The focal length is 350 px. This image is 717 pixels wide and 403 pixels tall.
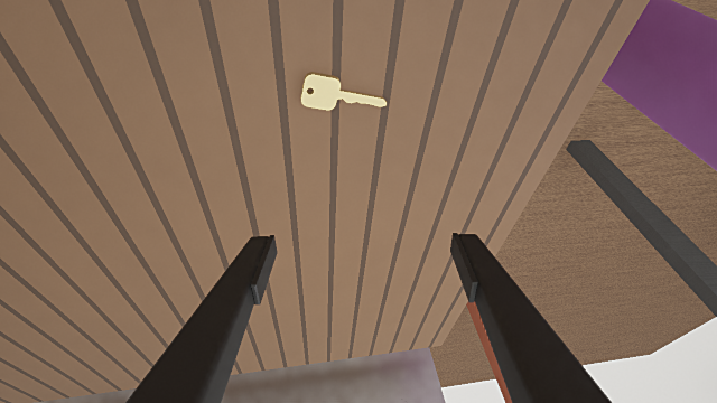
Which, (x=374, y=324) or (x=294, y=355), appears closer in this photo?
(x=374, y=324)

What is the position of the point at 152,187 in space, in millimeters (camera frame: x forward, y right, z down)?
(228, -133, -9)

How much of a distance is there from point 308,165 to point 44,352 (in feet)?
1.166

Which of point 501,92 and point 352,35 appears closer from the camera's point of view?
point 352,35

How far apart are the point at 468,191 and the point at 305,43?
0.561ft

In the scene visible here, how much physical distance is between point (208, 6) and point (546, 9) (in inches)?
6.63

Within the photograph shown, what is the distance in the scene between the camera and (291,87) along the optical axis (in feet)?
0.637

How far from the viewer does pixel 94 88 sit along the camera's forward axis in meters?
0.178

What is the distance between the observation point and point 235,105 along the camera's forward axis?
0.197 metres

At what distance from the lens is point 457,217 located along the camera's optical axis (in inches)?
11.98

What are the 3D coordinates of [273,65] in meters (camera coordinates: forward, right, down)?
(0.184, -0.044, -0.071)

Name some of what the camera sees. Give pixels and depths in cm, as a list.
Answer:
- key (332, 93): 19.7 cm

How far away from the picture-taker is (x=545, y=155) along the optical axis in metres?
0.265

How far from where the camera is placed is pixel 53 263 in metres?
0.265

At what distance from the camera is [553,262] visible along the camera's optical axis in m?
2.404

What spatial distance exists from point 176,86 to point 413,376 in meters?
0.563

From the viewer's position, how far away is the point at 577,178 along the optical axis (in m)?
1.785
